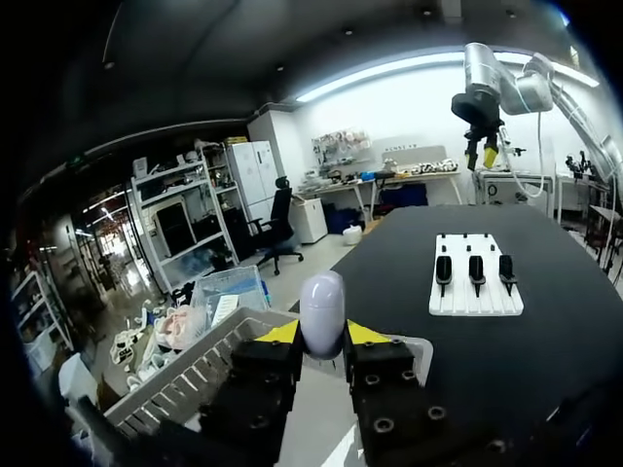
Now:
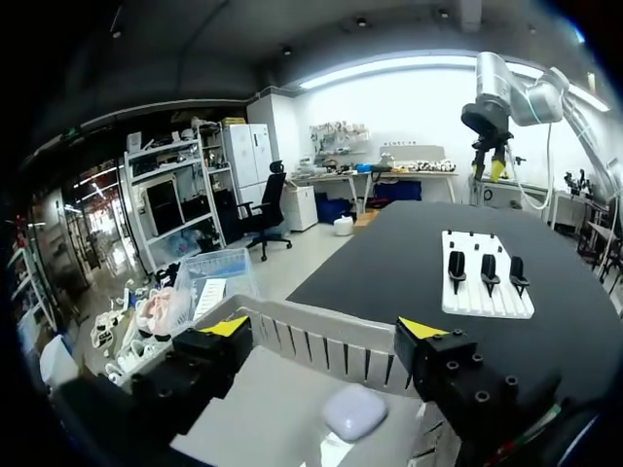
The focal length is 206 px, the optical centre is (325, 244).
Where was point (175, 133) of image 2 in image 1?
[180, 156]
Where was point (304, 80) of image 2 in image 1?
[300, 94]
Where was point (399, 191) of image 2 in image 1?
[405, 195]
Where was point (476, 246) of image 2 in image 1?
[468, 248]
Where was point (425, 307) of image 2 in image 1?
[413, 310]
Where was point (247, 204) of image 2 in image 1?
[257, 221]
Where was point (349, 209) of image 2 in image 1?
[357, 218]
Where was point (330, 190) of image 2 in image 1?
[338, 200]
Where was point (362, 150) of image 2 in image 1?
[365, 158]
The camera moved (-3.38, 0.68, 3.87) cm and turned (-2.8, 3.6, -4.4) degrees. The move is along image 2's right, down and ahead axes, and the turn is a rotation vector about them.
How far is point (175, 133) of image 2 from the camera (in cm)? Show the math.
Same point in image 1: (180, 156)
Lens distortion: too large to triangulate
Depth by eye ≈ 194.6 cm
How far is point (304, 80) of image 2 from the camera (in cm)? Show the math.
Same point in image 1: (300, 94)
Lens distortion: too large to triangulate
Depth by eye ≈ 274.0 cm
